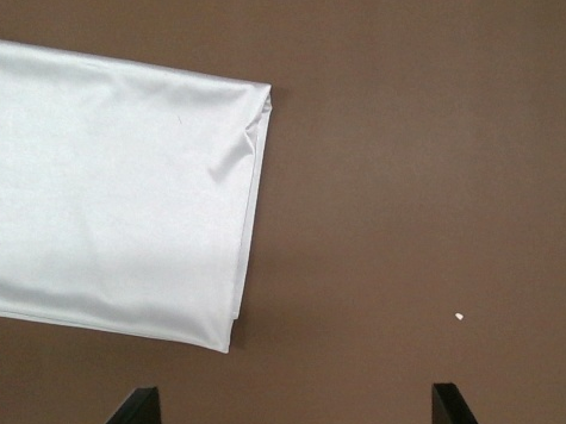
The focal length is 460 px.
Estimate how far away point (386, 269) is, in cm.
60.5
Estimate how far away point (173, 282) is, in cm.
59.5
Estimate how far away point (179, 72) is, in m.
0.584
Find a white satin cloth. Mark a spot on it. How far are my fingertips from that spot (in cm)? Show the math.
Where the fingertips would meet: at (297, 391), depth ≈ 16.4 cm
White satin cloth: at (101, 176), depth ≈ 59.1 cm
Ahead = object depth − fingertip depth = 59.1 − 16.4 = 42.7 cm
Right of the fingertips ≈ -28.1 cm
Down from the fingertips ≈ -12.0 cm
Distance = √(ahead² + right² + down²) = √(42.7² + (-28.1)² + (-12.0)²) = 52.5 cm
